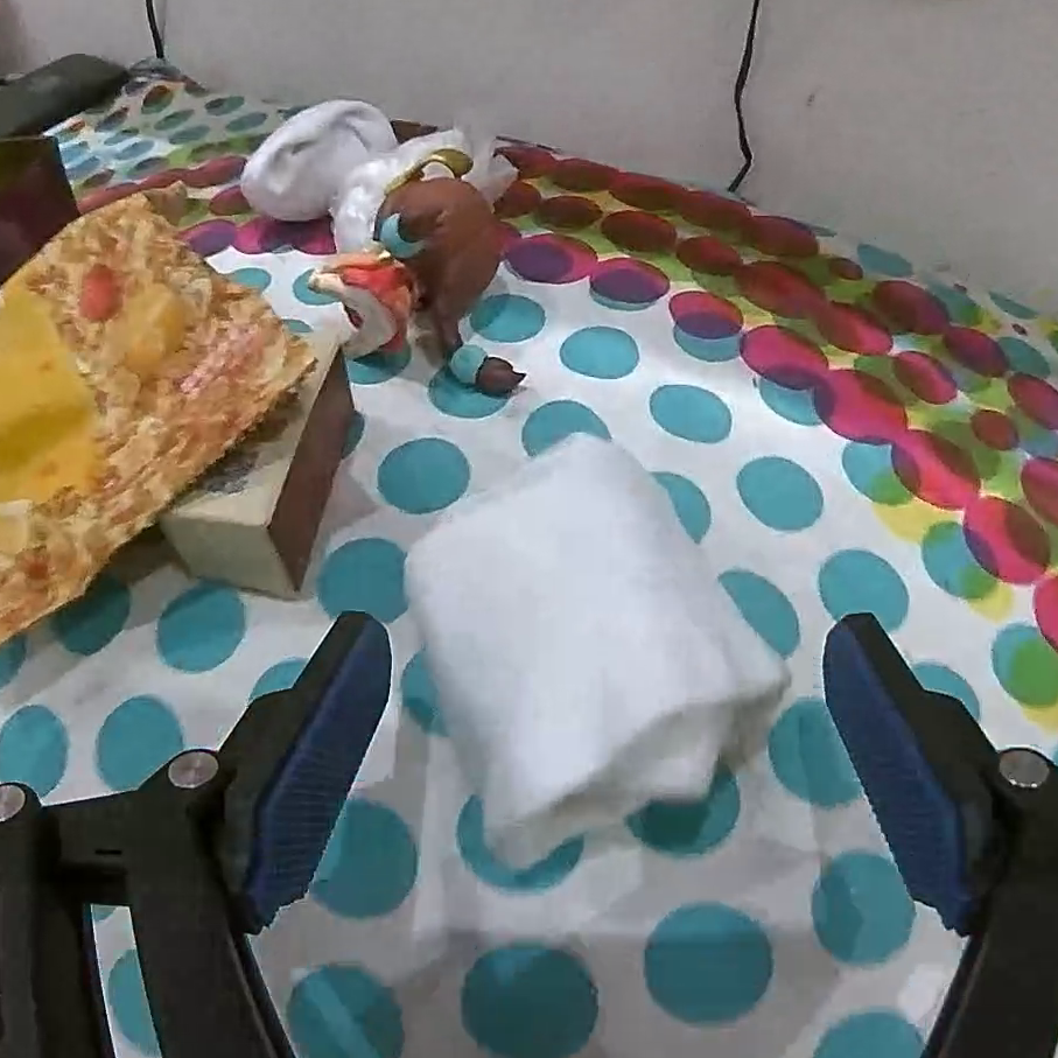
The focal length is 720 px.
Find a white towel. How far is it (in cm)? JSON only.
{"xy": [591, 661], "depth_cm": 10.1}
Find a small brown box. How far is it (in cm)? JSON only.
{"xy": [242, 525], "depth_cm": 13.5}
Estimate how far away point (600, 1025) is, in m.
0.097
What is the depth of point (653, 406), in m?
0.206
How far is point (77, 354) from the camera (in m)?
0.151
